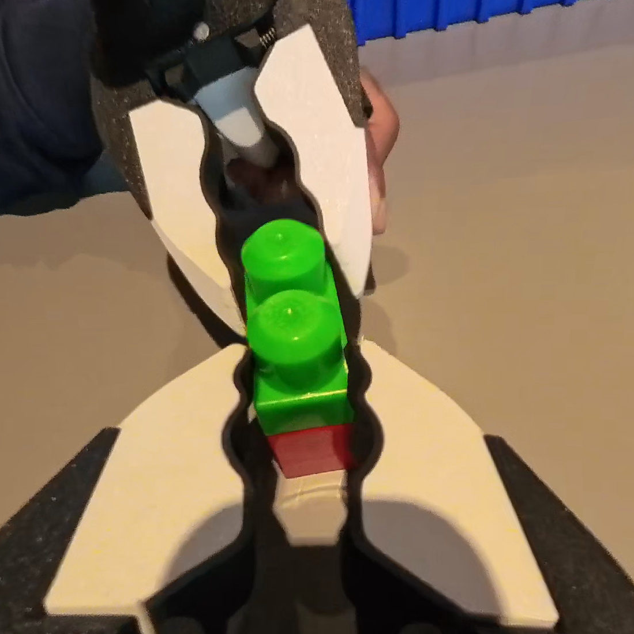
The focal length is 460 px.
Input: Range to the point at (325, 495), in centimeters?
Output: 17.1 centimeters.
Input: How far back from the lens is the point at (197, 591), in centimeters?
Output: 6.1 centimeters.
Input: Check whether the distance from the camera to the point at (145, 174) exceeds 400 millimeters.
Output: No.
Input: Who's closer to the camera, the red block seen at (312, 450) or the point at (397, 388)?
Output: The point at (397, 388).
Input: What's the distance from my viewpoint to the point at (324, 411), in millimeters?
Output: 135 millimeters.
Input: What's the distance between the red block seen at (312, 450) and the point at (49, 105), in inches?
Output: 10.0 inches.
